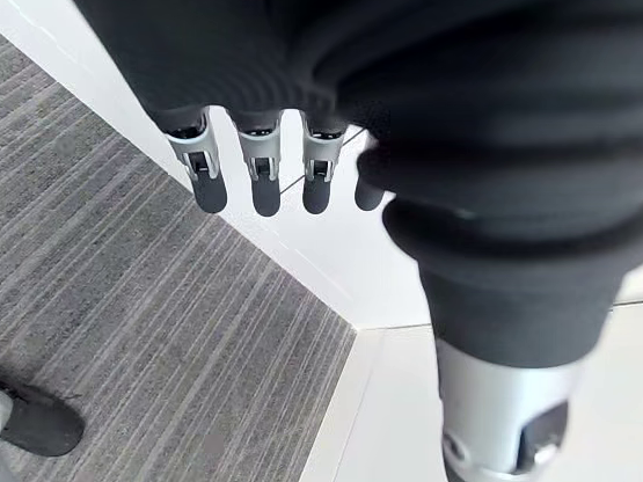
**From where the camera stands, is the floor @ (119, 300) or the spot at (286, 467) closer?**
Closer: the floor @ (119, 300)

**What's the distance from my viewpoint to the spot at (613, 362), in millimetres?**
It's 382mm away.

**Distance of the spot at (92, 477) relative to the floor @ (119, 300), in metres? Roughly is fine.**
My estimate is 0.24m.

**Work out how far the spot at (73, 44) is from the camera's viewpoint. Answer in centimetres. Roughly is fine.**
I'd estimate 48cm.

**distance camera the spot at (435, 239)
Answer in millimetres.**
64mm or so.

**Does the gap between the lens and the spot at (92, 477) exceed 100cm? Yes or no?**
no

